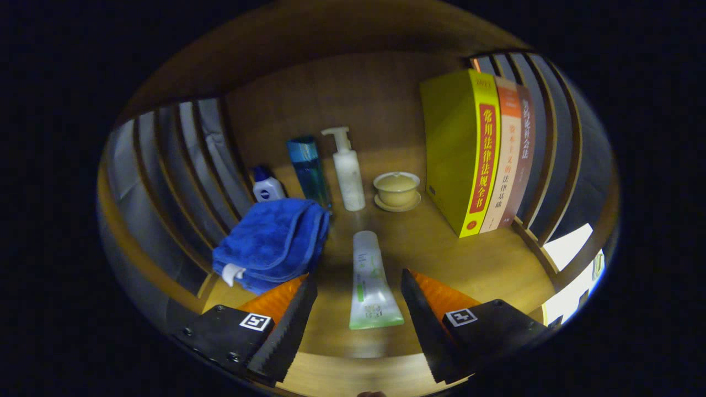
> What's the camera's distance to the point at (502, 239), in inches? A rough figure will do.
That's 9 inches.
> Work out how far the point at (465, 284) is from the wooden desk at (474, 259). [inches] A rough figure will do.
~2 inches
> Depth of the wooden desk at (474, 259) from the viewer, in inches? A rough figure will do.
I'd say 8 inches.
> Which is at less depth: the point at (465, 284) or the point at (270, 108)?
The closer one is the point at (465, 284).
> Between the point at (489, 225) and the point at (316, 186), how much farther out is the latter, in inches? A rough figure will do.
I'd say 4 inches.
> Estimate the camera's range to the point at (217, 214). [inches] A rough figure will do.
Roughly 10 inches.
